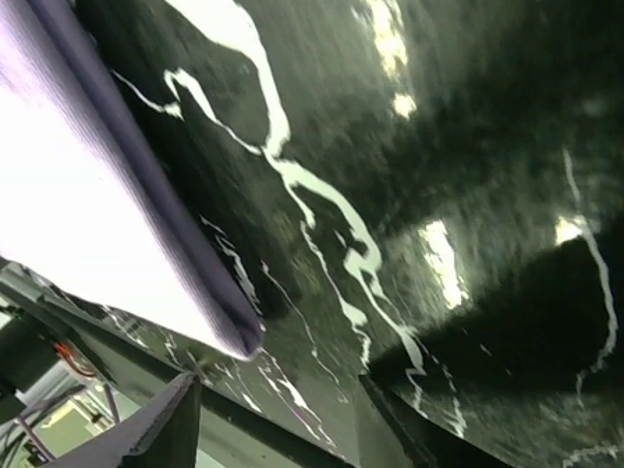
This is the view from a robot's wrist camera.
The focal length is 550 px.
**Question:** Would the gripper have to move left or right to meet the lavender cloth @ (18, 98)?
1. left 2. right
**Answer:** 1. left

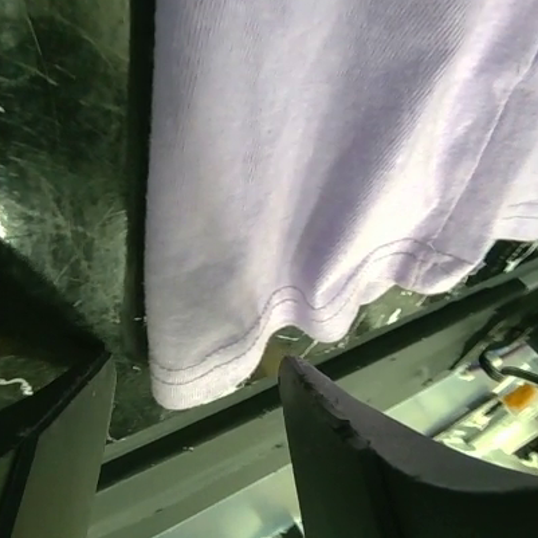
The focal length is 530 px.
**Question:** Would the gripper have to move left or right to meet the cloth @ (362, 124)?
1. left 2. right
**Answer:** 2. right

